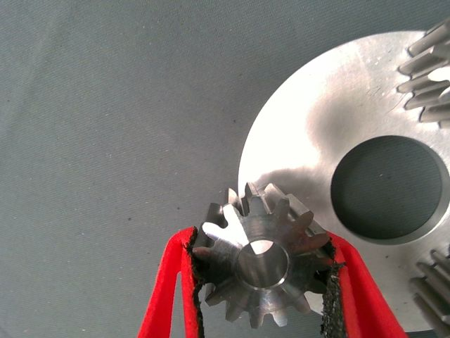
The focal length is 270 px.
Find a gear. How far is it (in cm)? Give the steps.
Position in the image: (264, 258)
Endpoints: (208, 214), (303, 294)
Span in pixels = sqrt((303 - 208)^2 + (294 - 214)^2) = 124 px
Actual span: about 3.7 cm
Distance from the camera = focal length * actual span / span in pixels = 270 * 3.7 / 124 = 8.1 cm
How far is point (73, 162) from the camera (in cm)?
15.2
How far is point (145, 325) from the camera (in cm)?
6.1
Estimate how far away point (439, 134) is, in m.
0.112
